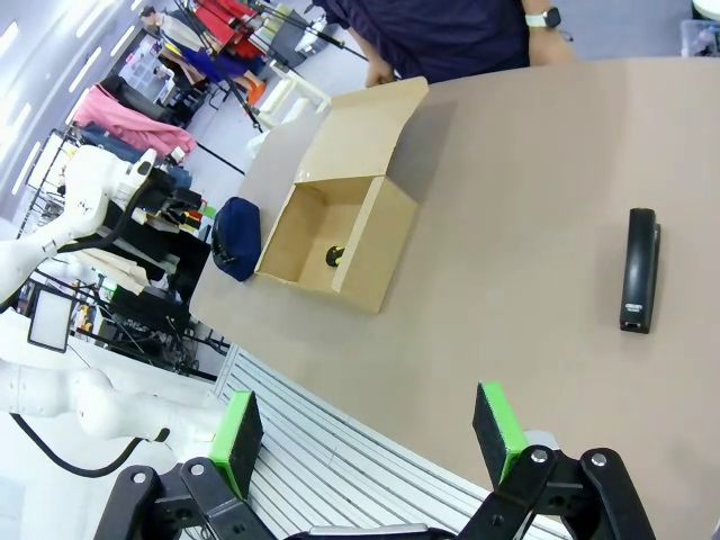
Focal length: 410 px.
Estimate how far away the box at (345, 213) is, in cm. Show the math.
Physical size ≈ 38.9 cm
Opposite edges: (316, 292), (395, 83)
Size in the image = √((395 - 316)² + (292 - 83)²) = 223 px
Depth = focal length · physical size / size in the image = 410 · 38.9 / 223 = 71.5 cm
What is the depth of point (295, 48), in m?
3.520
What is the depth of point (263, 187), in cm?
102.2
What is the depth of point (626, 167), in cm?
40.3
